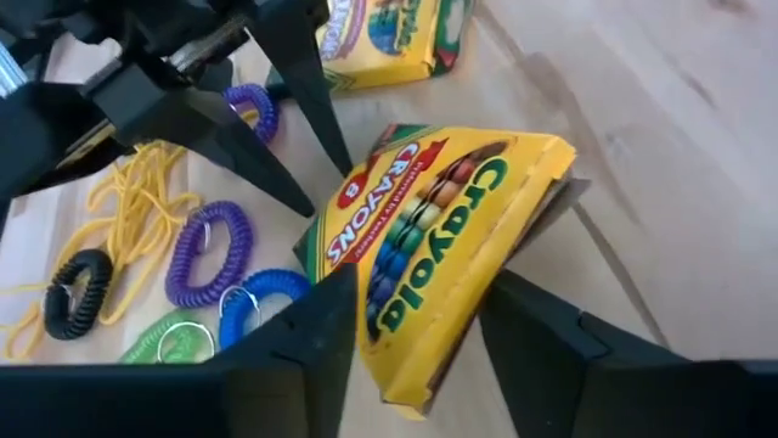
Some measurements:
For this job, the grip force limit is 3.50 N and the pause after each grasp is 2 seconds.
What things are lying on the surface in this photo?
Crayon boxes, coiled wristbands and yellow cord.
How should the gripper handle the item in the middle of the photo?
Hold it with a light grip so the thin cardboard isn't crushed.
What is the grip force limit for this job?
The grip force limit is 3.50 N.
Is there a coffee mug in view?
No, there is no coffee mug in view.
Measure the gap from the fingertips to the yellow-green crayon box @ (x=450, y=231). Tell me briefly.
About 0.7 inches.
